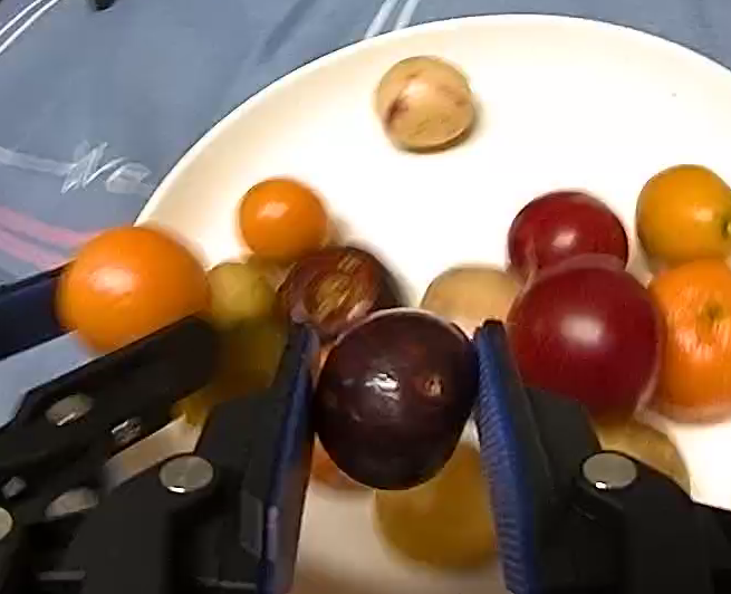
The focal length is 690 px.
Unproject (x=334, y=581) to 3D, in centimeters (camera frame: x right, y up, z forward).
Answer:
(-1.0, -8.3, 18.7)

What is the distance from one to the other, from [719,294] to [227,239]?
181mm

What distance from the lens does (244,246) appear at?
9.46 inches

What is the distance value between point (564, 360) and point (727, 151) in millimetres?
130

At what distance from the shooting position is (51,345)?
0.883 ft

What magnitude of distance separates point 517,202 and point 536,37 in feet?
0.250

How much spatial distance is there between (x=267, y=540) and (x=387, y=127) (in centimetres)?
21.5

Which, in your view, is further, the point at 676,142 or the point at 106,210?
the point at 106,210

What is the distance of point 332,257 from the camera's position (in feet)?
0.745

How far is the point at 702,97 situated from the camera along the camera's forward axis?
0.761 feet

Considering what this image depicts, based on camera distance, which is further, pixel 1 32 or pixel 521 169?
pixel 1 32

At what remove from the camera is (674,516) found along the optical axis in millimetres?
69

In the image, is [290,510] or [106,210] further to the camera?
[106,210]

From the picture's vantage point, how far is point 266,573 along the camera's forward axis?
7.1 cm

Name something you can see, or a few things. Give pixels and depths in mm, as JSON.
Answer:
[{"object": "dark purple plum", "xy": [395, 399], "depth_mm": 106}]

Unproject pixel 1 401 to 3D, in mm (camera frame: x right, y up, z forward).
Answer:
(-151, -49, 258)

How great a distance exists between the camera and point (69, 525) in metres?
0.079

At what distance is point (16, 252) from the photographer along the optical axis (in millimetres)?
304
